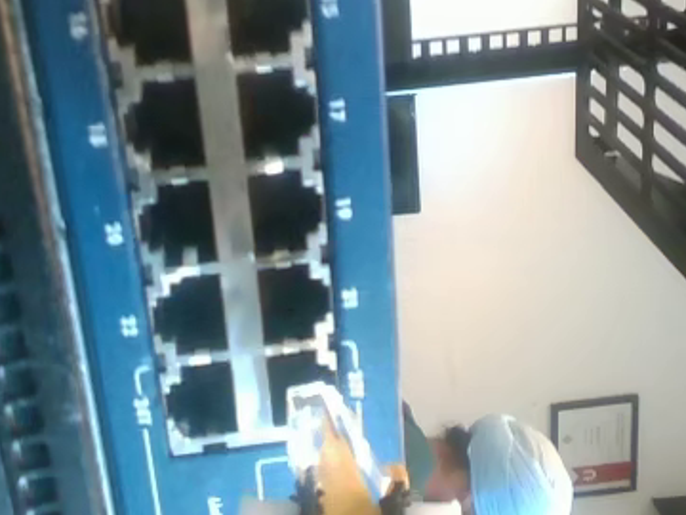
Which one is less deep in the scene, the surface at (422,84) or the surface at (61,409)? surface at (61,409)
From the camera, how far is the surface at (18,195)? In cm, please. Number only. 14.3
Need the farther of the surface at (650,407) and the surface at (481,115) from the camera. surface at (650,407)
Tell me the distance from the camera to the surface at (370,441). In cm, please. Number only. 17.7
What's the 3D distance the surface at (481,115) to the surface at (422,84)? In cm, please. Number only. 200.2
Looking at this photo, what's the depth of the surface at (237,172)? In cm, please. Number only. 15.7
